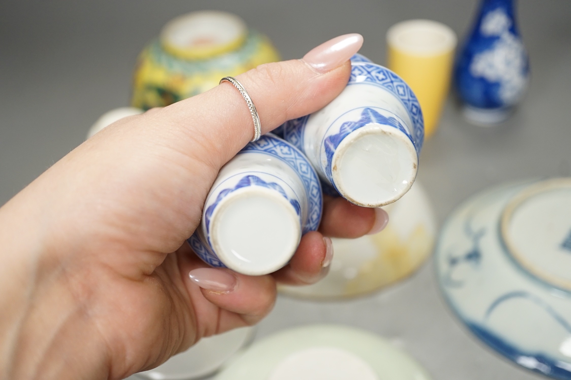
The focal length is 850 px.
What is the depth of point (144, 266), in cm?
27.5
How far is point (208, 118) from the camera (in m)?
0.262
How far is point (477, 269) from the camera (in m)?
0.345
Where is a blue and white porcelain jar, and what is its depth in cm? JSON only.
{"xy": [364, 137], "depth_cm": 23.7}
